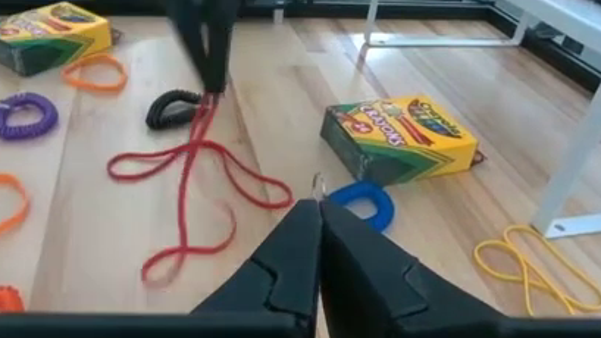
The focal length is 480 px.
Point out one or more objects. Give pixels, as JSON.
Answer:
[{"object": "thin red rubber band", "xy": [184, 194]}]

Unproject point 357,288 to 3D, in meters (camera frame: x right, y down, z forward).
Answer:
(0.008, 0.018, 0.073)

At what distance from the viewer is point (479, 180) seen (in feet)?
1.22

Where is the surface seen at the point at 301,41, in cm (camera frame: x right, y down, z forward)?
(0.1, -14.6, 53.9)

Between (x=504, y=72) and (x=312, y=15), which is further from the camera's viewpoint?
(x=312, y=15)

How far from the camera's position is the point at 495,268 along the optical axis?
301 mm

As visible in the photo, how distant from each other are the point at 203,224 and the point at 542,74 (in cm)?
44.4

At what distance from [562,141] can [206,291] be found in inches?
13.61

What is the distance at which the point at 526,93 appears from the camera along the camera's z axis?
505 millimetres

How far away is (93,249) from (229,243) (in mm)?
78

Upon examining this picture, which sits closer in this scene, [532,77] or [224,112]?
[224,112]

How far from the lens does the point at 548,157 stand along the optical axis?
0.41 meters

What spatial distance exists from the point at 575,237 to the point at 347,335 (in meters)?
0.31

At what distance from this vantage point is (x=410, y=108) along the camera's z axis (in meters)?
0.39

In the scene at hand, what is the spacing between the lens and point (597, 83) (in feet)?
1.70

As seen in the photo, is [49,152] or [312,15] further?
[312,15]

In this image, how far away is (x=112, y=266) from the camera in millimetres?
263

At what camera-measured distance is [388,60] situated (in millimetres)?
527
